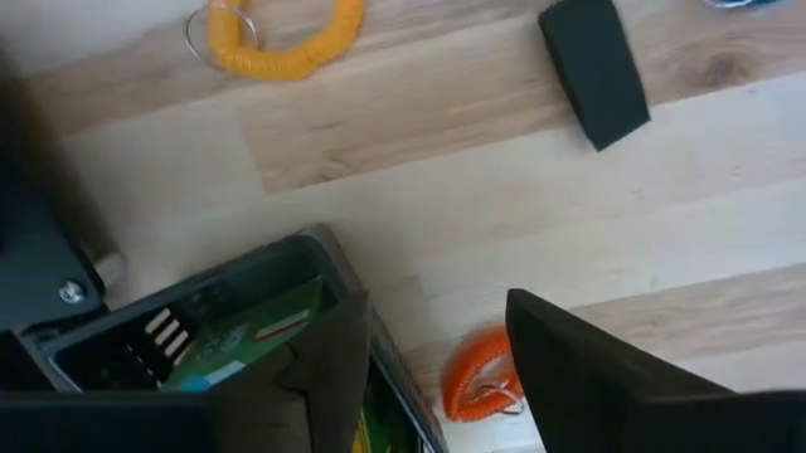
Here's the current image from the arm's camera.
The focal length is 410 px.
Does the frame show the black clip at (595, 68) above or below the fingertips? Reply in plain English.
In the frame, the black clip at (595, 68) is above the fingertips.
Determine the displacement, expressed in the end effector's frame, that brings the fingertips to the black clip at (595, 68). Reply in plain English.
In the end effector's own frame, reaching the black clip at (595, 68) takes a move of 54 mm right, 60 mm up and 52 mm forward.
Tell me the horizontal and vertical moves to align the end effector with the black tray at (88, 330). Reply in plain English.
The end effector points straight at the black tray at (88, 330) after shifting 118 mm left and 23 mm down.
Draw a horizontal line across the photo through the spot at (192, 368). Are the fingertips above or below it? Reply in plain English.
In the photo, the fingertips are above the spot at (192, 368).
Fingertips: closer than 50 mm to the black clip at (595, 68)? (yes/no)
No
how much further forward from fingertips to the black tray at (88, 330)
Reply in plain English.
Projected onto the approach axis, the distance from the fingertips to the black tray at (88, 330) comes to 20 mm.
